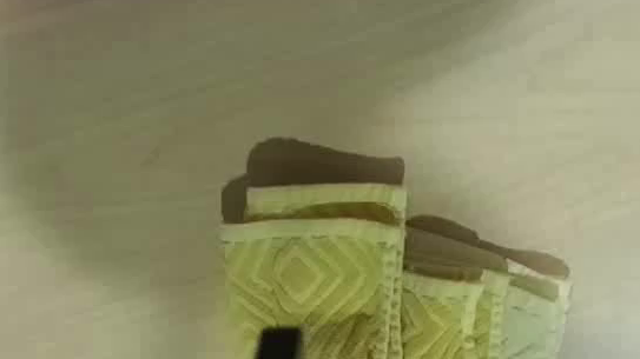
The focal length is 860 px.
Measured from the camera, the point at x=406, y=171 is 50.6 cm away.
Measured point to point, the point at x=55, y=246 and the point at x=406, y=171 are 23.9 cm apart.
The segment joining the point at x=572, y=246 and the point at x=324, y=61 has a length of 17.8 cm.
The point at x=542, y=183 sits 48.6 cm from the camera.
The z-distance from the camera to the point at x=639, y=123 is 46.6 cm.
